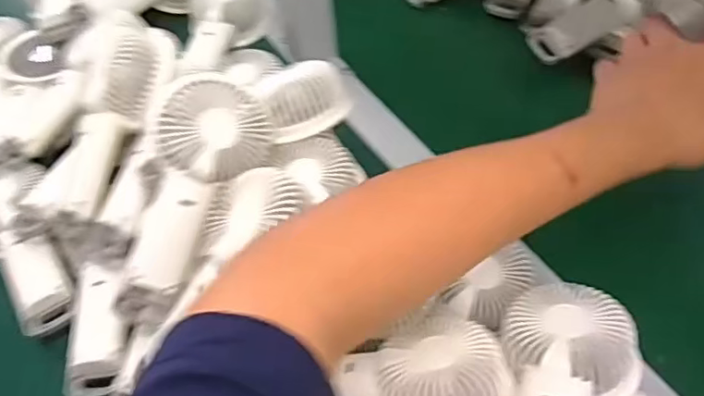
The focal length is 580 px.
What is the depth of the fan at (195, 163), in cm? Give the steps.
Opposite edges: (255, 97), (118, 312)
Actual size ≈ 18.7 cm
Size in the image = √((255 − 118)² + (312 − 97)²) = 255 px
Depth = focal length × actual size / size in the image = 580 × 18.7 / 255 = 42.5 cm
